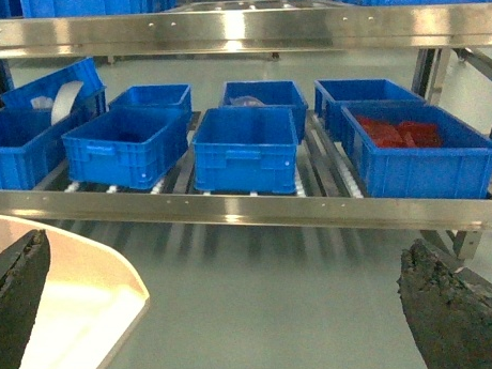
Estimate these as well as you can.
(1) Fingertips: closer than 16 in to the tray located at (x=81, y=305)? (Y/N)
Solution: Y.
